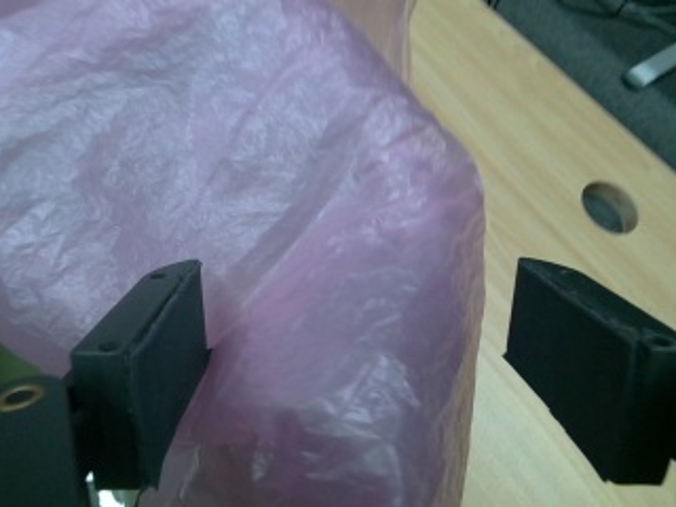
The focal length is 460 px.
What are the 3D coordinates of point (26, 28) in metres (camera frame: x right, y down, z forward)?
(-0.100, -0.072, 0.142)

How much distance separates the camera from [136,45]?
0.155 metres

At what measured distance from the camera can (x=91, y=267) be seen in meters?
0.126

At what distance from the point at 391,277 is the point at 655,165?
41.4 cm

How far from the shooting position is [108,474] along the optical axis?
0.216 ft

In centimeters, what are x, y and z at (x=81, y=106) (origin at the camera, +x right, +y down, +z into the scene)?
(-8.2, -4.7, 14.2)

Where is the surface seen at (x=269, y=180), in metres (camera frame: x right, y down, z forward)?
(-0.022, -0.023, 0.145)

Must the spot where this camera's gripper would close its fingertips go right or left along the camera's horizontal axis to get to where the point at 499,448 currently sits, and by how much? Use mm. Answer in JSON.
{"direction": "right", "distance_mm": 94}

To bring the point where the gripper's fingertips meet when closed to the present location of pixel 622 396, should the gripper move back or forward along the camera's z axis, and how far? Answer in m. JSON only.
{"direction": "back", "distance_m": 0.043}

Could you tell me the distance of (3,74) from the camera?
0.439ft

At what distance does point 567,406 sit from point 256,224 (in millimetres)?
92

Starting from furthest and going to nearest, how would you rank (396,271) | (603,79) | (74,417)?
(603,79)
(396,271)
(74,417)

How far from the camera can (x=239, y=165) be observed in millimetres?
148

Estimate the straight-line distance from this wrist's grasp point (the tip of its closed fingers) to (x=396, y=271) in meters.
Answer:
0.012

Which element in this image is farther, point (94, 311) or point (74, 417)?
point (94, 311)

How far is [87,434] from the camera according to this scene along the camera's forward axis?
0.202 ft

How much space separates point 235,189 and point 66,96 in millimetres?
61

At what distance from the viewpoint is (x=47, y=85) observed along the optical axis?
0.139 metres

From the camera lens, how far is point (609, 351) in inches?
2.84

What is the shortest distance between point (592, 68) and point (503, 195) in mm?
1425

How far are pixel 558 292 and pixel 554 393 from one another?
0.019 m

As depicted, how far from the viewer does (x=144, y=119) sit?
0.149 meters

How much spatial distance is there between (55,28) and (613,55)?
1805 millimetres

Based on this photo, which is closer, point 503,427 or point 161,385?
point 161,385

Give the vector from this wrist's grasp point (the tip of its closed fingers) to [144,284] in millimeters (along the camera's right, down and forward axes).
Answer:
(-41, -3, -27)

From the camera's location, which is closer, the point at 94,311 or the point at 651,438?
the point at 651,438

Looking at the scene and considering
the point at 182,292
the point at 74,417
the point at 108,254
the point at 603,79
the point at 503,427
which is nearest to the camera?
the point at 74,417
